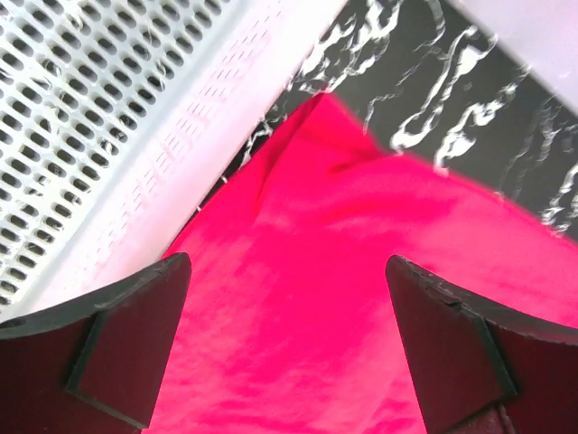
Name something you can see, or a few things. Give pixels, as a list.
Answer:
- basket (163, 172)

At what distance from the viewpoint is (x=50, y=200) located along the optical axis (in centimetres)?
20.5

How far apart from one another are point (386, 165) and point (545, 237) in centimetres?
17.1

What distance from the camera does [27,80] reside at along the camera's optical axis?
0.19m

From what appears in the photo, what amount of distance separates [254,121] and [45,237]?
0.16m

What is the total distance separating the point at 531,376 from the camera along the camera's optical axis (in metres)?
0.06

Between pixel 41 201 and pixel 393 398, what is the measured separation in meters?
0.30

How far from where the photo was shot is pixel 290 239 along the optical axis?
25.0 centimetres

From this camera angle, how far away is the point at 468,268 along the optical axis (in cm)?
29.3

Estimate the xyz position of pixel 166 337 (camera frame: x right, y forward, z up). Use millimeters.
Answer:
(-45, 127, -43)

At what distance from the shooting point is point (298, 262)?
255 mm

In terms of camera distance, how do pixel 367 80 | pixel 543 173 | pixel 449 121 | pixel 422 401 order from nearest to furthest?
1. pixel 422 401
2. pixel 367 80
3. pixel 449 121
4. pixel 543 173

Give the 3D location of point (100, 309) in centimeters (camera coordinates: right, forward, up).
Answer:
(-4.6, 8.6, -2.2)

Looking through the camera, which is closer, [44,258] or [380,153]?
[44,258]

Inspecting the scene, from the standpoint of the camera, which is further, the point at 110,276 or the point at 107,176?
the point at 107,176

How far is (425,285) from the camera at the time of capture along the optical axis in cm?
11.0

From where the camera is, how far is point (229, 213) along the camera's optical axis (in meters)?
0.24

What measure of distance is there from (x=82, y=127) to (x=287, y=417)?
0.25m
